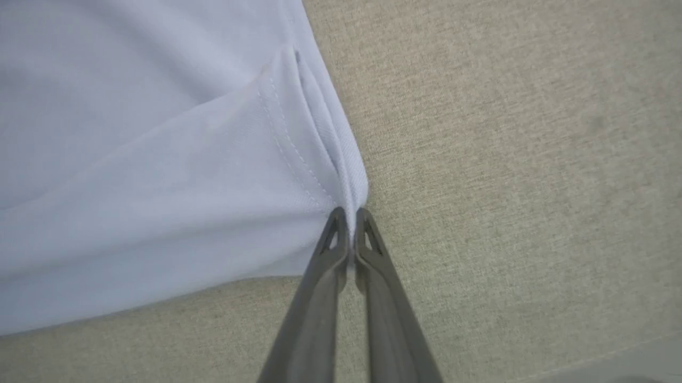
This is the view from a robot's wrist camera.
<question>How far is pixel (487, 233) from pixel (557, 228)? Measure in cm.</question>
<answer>3.0cm</answer>
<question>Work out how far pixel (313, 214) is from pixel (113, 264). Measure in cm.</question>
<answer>12.6cm</answer>
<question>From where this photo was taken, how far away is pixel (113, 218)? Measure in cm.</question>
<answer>14.3cm</answer>
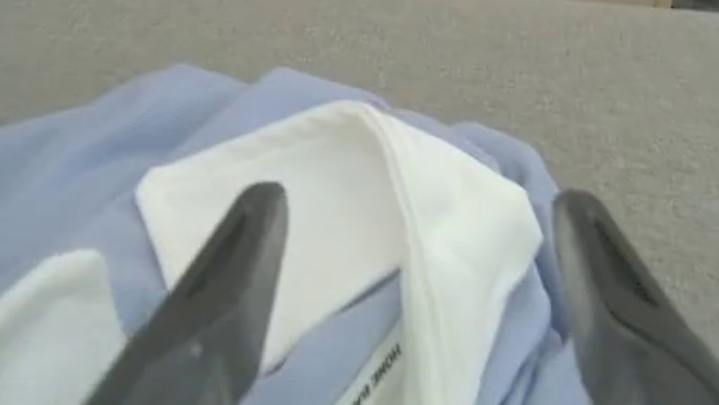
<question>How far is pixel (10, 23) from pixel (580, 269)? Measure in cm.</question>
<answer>35.4cm</answer>
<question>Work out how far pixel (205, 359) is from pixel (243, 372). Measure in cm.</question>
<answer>0.9cm</answer>
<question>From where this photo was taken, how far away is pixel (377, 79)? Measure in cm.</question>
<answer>30.3cm</answer>
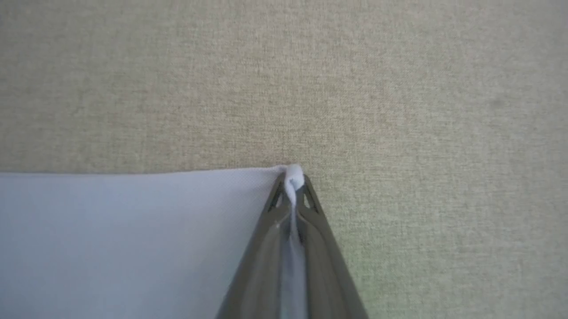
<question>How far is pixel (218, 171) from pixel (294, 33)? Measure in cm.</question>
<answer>8.2cm</answer>
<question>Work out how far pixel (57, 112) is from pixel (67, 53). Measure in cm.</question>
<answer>3.1cm</answer>
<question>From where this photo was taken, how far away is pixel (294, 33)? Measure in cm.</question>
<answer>11.5cm</answer>
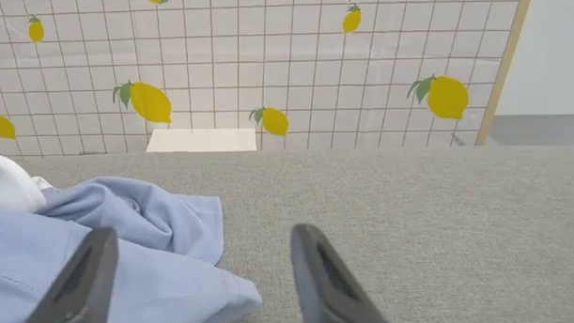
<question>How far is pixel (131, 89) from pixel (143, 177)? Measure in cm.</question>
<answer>56.3cm</answer>
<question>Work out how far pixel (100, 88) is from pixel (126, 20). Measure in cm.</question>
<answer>15.3cm</answer>
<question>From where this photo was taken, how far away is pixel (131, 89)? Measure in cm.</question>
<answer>92.1cm</answer>
